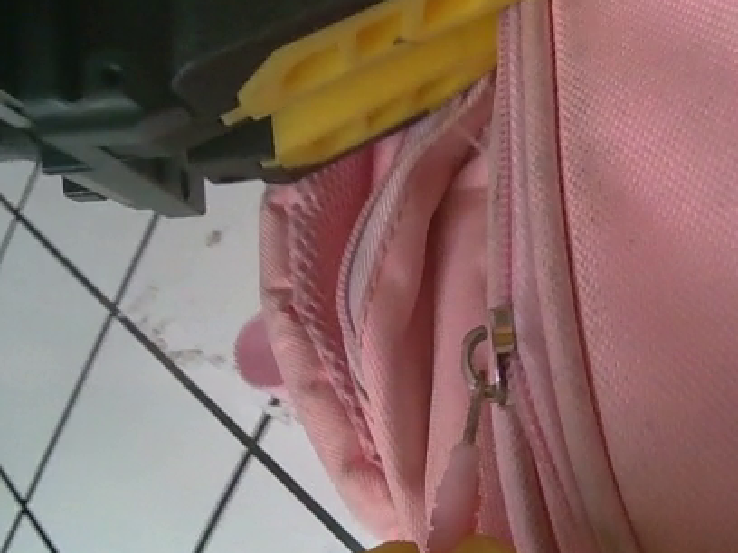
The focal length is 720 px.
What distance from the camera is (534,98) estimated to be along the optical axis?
0.114 metres

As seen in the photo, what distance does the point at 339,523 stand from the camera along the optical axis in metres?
0.216

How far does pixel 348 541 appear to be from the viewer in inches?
8.38

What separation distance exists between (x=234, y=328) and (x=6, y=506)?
0.520 feet

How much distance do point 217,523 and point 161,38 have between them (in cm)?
19.5

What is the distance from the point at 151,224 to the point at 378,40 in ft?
0.707

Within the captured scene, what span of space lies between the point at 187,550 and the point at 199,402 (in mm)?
53

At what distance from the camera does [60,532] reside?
0.298m

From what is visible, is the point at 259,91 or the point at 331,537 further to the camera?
the point at 331,537

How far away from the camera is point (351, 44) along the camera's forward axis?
0.101 meters

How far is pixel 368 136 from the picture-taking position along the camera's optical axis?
14.7cm

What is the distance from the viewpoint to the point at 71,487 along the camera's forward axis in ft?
0.980

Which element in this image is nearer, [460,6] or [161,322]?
[460,6]

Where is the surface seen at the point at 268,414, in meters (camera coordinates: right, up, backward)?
(-0.034, -0.047, -0.242)

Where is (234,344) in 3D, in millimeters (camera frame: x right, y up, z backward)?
(-48, -24, -257)

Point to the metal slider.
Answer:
[496,358]

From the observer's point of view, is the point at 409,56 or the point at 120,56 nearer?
the point at 120,56

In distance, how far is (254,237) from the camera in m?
0.261
